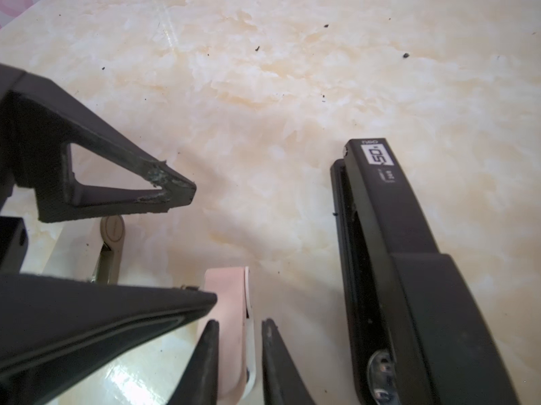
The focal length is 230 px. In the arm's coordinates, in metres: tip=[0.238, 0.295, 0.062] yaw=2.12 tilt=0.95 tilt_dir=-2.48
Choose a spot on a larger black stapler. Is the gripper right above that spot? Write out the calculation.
Larger black stapler: at (407, 262)
Spot straight below the gripper: (239, 332)
Offset right in the image ≈ 0.074 m
Offset up in the image ≈ 0.024 m
Image right, in the arm's axes = (cos(yaw), sin(yaw)) = (cos(2.12), sin(2.12)) = (-0.522, 0.853)
Image up, in the arm's axes = (-sin(yaw), cos(yaw)) = (-0.853, -0.522)
Move = offset right · image right + offset up · image up = 0.074 · (-0.522, 0.853) + 0.024 · (-0.853, -0.522) = (-0.059, 0.051) m
New position = tip + move = (0.238, 0.295) + (-0.059, 0.051) = (0.179, 0.346) m
Distance to move = √((-0.059)² + 0.051²) = 0.078 m
Lined up (within 0.02 m)? 0.078 ≥ 0.02, so no
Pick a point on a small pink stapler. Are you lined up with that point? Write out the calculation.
Small pink stapler: at (229, 308)
Spot straight below the gripper: (239, 332)
Offset right in the image ≈ -0.006 m
Offset up in the image ≈ 0.009 m
Image right, in the arm's axes = (cos(yaw), sin(yaw)) = (cos(2.12), sin(2.12)) = (-0.522, 0.853)
Image up, in the arm's axes = (-sin(yaw), cos(yaw)) = (-0.853, -0.522)
Move = offset right · image right + offset up · image up = -0.006 · (-0.522, 0.853) + 0.009 · (-0.853, -0.522) = (-0.005, -0.010) m
New position = tip + move = (0.238, 0.295) + (-0.005, -0.010) = (0.233, 0.285) m
Distance to move = √((-0.005)² + (-0.010)²) = 0.011 m
Lined up (within 0.02 m)? 0.011 < 0.02, so yes
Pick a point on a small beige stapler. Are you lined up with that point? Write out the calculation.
Small beige stapler: at (112, 231)
Spot straight below the gripper: (239, 332)
Offset right in the image ≈ -0.098 m
Offset up in the image ≈ 0.061 m
Image right, in the arm's axes = (cos(yaw), sin(yaw)) = (cos(2.12), sin(2.12)) = (-0.522, 0.853)
Image up, in the arm's axes = (-sin(yaw), cos(yaw)) = (-0.853, -0.522)
Move = offset right · image right + offset up · image up = -0.098 · (-0.522, 0.853) + 0.061 · (-0.853, -0.522) = (-0.001, -0.115) m
New position = tip + move = (0.238, 0.295) + (-0.001, -0.115) = (0.237, 0.180) m
Distance to move = √((-0.001)² + (-0.115)²) = 0.115 m
Lined up (within 0.02 m)? 0.115 ≥ 0.02, so no
